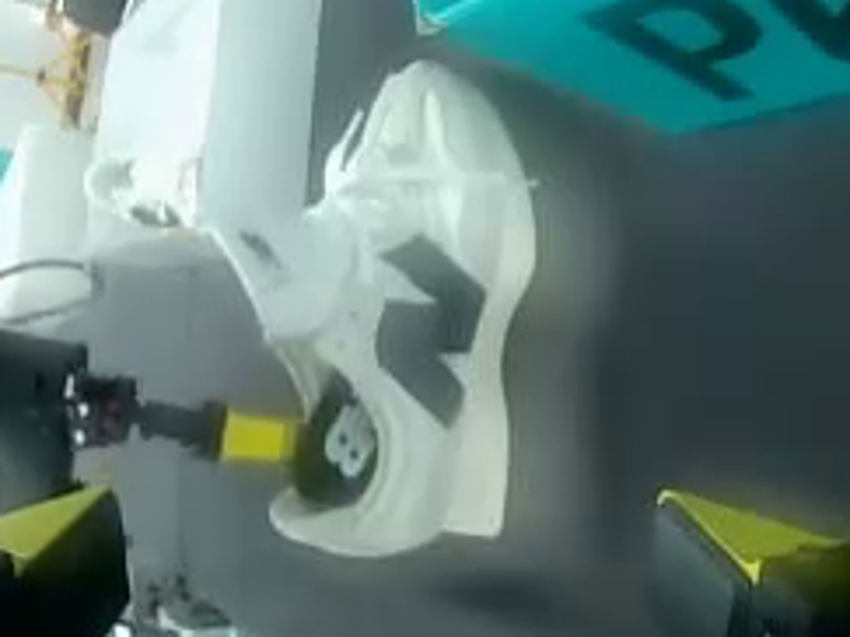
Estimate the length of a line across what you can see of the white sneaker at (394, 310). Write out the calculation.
Actual span: about 14.2 cm
Endpoints: (266, 335), (527, 285)
Span in the image = sqrt((527 - 266)^2 + (335 - 285)^2) = 266 px
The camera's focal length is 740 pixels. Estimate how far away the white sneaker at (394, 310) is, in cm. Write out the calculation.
Distance from the camera = focal length * actual span / span in the image = 740 * 14.2 / 266 = 39.5 cm
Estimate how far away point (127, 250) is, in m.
0.726
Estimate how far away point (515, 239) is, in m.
0.392
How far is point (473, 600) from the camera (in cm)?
40.6
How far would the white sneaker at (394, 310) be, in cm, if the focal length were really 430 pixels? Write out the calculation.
Distance from the camera = focal length * actual span / span in the image = 430 * 14.2 / 266 = 23.0 cm
